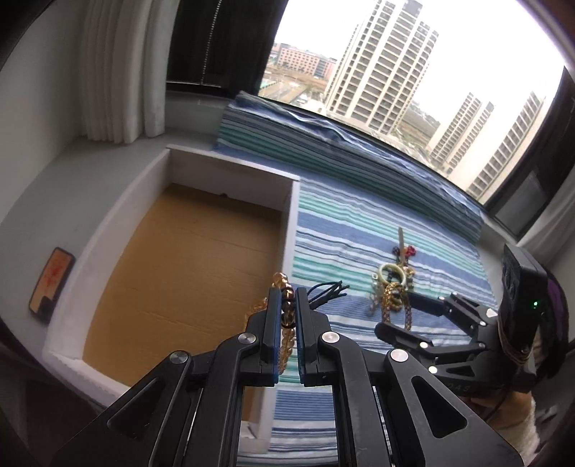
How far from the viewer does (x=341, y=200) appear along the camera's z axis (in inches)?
24.47

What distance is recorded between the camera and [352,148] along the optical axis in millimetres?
629

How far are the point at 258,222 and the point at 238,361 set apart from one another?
0.425 m

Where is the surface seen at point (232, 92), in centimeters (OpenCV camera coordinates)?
(-18.3, -50.2, 63.3)

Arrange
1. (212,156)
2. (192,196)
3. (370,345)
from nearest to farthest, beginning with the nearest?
1. (370,345)
2. (212,156)
3. (192,196)

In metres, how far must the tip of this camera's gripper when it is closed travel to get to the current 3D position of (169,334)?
0.267

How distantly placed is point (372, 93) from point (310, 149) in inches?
13.56

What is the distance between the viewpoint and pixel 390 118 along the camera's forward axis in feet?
2.270

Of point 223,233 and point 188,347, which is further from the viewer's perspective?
point 223,233

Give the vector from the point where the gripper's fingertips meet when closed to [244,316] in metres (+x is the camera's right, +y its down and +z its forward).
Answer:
(-0.068, 0.096, 0.216)

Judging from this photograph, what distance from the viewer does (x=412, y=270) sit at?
0.518 m

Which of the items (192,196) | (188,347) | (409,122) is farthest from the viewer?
(409,122)

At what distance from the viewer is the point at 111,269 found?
30.3 centimetres

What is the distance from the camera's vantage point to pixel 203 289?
0.353 metres

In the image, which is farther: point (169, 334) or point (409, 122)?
point (409, 122)

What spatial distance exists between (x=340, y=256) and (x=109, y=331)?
0.487 metres

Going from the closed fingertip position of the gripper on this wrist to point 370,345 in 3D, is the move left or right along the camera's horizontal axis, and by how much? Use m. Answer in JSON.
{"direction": "right", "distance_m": 0.166}

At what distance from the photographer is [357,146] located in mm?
634

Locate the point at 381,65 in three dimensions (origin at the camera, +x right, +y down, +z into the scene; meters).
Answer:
(0.333, -0.600, 0.544)

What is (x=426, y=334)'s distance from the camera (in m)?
0.420

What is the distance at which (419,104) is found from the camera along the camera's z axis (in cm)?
62.2

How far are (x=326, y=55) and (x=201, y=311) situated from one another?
2.667 feet

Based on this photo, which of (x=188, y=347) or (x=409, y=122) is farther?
(x=409, y=122)

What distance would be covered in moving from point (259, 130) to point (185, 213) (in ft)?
1.142

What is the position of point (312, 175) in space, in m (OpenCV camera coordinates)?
(0.084, -0.190, 0.659)

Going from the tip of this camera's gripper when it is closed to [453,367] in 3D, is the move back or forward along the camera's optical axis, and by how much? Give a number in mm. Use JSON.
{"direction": "back", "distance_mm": 21}

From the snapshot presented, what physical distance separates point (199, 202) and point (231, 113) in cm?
31.9
